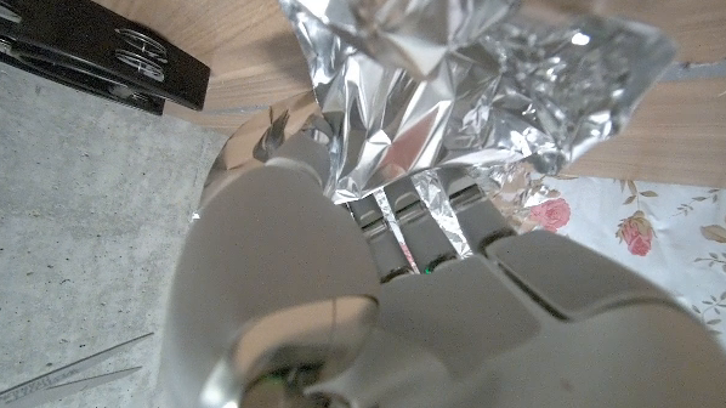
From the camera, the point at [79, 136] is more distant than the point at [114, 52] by 355 millimeters.
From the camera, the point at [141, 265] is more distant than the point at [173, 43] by 448 millimeters.
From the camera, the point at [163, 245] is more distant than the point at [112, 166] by 106 millimeters.
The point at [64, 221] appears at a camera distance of 600 millimeters.
